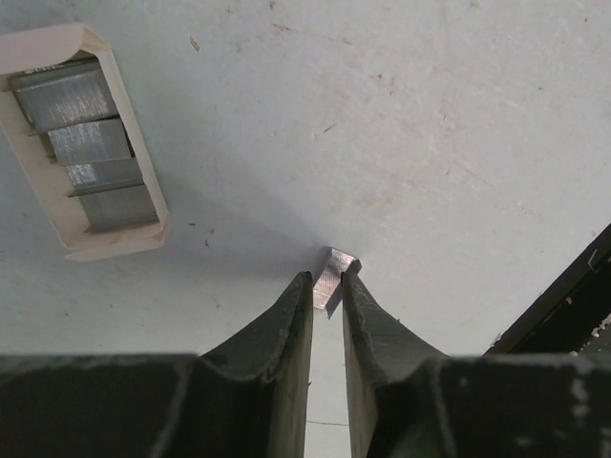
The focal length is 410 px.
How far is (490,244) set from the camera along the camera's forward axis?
0.154 meters

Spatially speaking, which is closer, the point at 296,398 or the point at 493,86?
the point at 296,398

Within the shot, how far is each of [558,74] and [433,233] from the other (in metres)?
0.066

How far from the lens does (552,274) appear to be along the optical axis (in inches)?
6.31

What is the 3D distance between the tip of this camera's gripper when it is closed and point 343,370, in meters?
0.053

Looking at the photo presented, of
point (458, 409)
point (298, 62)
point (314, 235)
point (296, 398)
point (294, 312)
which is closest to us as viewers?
point (458, 409)

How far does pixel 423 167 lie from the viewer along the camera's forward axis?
14.0 centimetres

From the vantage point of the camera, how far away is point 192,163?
138mm

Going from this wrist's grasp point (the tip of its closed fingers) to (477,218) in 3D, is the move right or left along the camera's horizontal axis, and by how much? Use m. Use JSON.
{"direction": "right", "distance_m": 0.056}

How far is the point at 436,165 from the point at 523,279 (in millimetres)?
64

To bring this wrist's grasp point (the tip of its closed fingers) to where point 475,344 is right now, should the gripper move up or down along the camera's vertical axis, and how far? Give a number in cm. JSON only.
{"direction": "down", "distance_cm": 3.2}

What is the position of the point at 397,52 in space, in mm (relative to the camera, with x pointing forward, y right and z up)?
(124, 28, 54)

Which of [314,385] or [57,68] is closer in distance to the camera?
[57,68]

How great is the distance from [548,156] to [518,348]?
9.2cm

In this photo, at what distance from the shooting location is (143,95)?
0.421ft

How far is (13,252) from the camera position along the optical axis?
0.490ft

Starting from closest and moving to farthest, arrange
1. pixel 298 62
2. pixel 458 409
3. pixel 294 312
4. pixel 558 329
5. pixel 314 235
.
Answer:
pixel 458 409 < pixel 294 312 < pixel 298 62 < pixel 314 235 < pixel 558 329

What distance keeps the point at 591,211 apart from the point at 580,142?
0.029m

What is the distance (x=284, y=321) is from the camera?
9.5 cm

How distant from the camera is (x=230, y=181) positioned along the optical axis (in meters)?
0.140

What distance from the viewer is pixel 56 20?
4.70 inches

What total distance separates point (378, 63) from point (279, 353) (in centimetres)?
9.4

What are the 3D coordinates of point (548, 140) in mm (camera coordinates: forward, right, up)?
(137, 85, 31)

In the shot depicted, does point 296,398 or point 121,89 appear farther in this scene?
point 121,89

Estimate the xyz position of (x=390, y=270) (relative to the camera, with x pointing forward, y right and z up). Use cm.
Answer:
(15.7, 3.3, -1.6)

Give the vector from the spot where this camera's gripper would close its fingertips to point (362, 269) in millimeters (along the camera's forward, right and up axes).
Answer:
(7, 14, 3)

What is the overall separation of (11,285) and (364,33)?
151 mm
